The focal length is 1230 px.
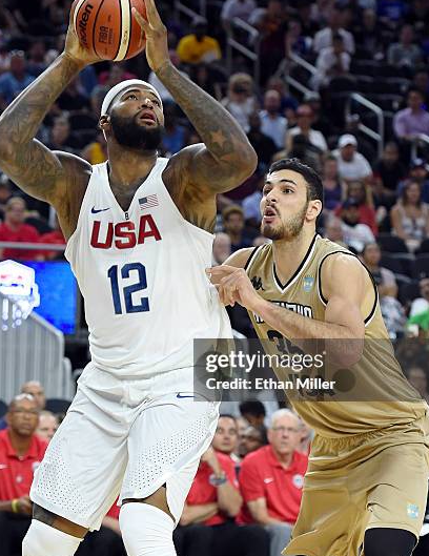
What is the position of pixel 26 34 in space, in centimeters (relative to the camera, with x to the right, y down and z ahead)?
(-249, -323, 1629)

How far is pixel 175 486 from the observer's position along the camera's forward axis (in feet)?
15.6

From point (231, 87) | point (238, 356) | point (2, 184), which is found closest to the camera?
point (238, 356)

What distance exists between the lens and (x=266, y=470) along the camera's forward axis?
8.63 meters

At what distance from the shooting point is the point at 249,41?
1840 cm

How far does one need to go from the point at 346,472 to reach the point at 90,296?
1.40 meters

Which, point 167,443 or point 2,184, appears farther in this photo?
point 2,184

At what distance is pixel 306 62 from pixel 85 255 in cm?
1341

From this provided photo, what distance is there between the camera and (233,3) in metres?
18.5

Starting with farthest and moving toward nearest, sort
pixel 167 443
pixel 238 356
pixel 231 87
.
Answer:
1. pixel 231 87
2. pixel 238 356
3. pixel 167 443

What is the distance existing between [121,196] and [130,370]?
75cm

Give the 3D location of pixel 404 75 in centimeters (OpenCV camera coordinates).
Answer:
(287, -307, 1862)

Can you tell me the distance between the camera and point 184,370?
4.97 m

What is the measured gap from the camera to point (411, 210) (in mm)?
14400

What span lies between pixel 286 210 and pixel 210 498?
11.5 feet

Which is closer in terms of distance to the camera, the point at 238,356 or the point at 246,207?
the point at 238,356

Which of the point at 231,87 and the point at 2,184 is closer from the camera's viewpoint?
the point at 2,184

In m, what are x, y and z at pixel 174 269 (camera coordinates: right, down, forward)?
(-0.17, -0.03, 5.04)

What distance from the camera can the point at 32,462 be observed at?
8378 millimetres

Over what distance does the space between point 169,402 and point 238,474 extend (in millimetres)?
4200

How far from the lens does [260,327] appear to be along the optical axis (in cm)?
555

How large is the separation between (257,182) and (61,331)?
4.05 meters

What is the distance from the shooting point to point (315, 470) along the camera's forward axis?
18.5 feet
